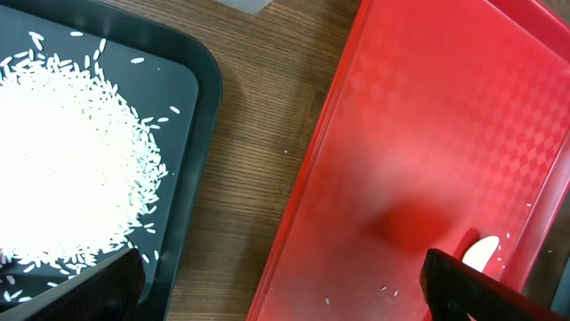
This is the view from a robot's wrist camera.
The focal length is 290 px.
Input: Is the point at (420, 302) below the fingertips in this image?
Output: Yes.
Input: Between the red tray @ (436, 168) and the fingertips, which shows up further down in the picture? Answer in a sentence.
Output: In the picture, the fingertips appear further down.
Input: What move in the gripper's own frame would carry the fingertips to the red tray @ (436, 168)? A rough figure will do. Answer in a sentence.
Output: The fingertips will meet the red tray @ (436, 168) after a gripper-frame move of 14 centimeters right, 5 centimeters down and 16 centimeters forward.
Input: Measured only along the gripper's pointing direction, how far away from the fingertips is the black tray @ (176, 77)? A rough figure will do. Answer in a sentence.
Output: Only counting the approach direction, the black tray @ (176, 77) is forward of the fingertip plane by 11 centimeters.
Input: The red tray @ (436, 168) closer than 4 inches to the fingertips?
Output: No.
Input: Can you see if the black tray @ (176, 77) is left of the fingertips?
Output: Yes.
